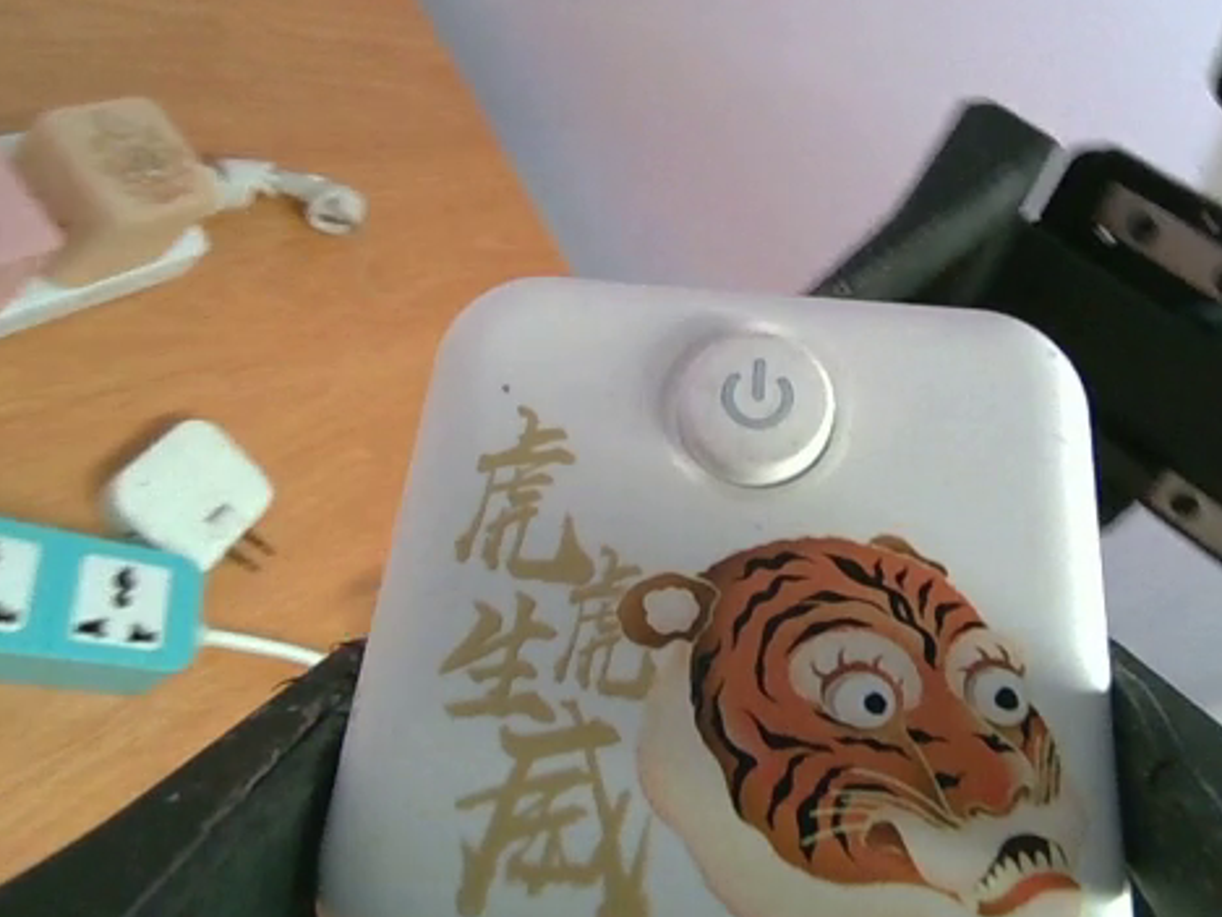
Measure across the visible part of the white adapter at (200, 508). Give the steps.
Real size ≈ 5.7 cm
Opposite edges: (144, 452), (236, 544)
Size in pixels = √((236 − 144)² + (544 − 452)²) = 130 px
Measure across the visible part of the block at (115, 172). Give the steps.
Real size ≈ 6.9 cm
Opposite edges: (99, 104), (138, 264)
Size in pixels = √((138 − 99)² + (264 − 104)²) = 165 px
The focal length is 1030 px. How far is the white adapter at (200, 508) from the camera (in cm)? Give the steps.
Distance = focal length × real size / size in pixels = 1030 × 5.7 / 130 = 45.2 cm
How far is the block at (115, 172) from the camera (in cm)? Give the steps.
Distance = focal length × real size / size in pixels = 1030 × 6.9 / 165 = 43.1 cm
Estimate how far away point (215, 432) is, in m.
0.476
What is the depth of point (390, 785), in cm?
7.0
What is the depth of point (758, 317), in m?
0.091
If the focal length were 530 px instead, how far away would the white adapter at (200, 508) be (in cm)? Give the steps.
Distance = focal length × real size / size in pixels = 530 × 5.7 / 130 = 23.2 cm
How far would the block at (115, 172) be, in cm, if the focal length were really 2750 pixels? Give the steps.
Distance = focal length × real size / size in pixels = 2750 × 6.9 / 165 = 115.0 cm
